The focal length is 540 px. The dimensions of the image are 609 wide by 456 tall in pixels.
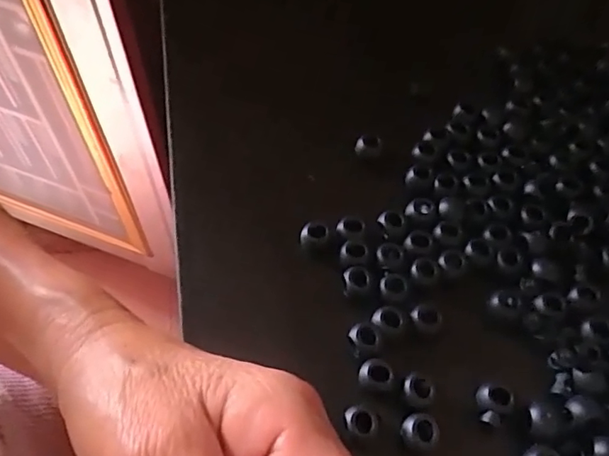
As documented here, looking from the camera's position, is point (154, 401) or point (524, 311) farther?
point (524, 311)

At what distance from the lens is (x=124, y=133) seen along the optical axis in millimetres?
642

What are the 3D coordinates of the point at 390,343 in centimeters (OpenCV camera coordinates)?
(3.7, 4.9, 23.0)

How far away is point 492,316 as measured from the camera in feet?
0.800

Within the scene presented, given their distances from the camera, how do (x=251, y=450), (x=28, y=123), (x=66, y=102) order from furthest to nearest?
(x=28, y=123) → (x=66, y=102) → (x=251, y=450)

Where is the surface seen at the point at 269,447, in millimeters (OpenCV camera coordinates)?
(-10, 61, 149)

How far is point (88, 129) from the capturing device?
660mm

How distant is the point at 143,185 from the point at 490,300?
58.2 cm

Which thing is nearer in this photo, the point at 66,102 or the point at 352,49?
the point at 352,49

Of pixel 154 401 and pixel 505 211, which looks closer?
pixel 154 401

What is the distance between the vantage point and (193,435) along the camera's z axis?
145 mm

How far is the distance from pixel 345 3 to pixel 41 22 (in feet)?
0.983

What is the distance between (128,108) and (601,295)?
507 mm

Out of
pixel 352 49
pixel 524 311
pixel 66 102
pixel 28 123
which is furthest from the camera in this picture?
pixel 28 123

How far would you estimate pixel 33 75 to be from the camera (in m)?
0.619

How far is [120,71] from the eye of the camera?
21.36 inches

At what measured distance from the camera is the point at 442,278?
250mm

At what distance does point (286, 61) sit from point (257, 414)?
0.456 metres

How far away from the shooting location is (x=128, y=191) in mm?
744

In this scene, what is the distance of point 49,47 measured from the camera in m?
0.558

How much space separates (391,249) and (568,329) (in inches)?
3.36

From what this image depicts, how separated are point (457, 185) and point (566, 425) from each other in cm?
12.3

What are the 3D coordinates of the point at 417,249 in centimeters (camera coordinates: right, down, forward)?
(5.3, 1.0, 25.5)
